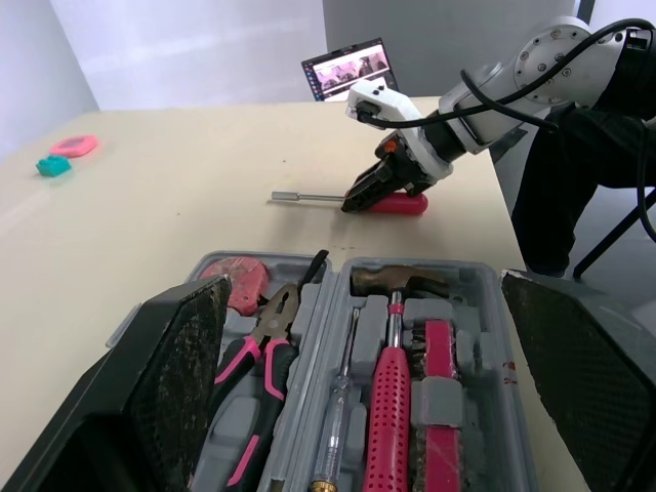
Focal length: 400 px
Prompt: How far off is the point at (607, 322) from whoever took this picture?
Response: I'd say 6.7 centimetres.

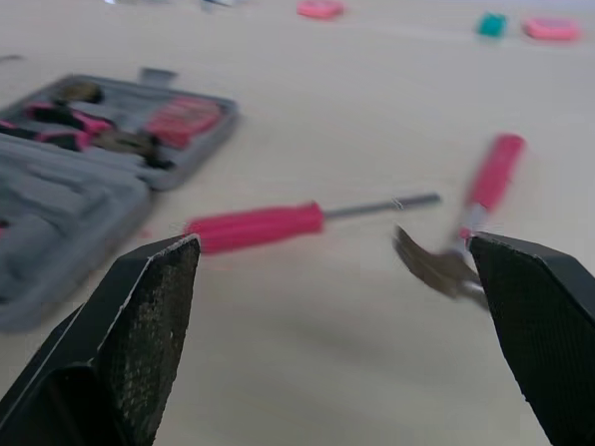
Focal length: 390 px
Prompt: How far off is the point at (263, 231) from whoever took this picture?
Response: I'd say 24.0 centimetres.

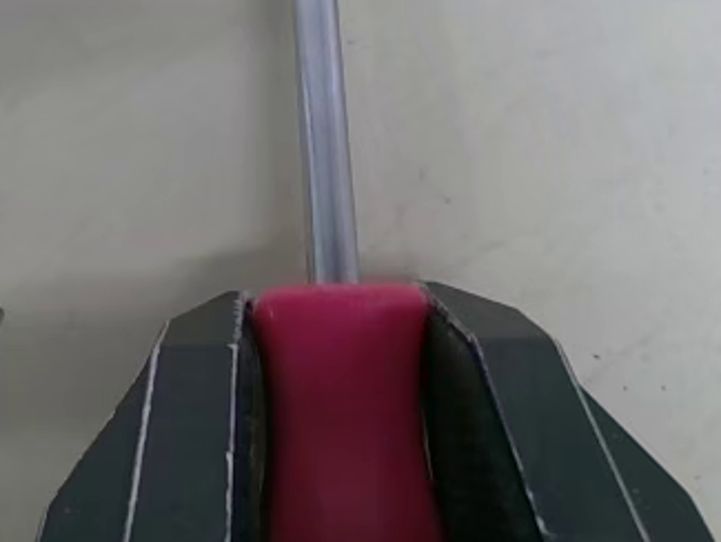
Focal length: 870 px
Prompt: How far off is the point at (80, 287) from whoever took this picture?
Response: I'd say 10.2 centimetres.

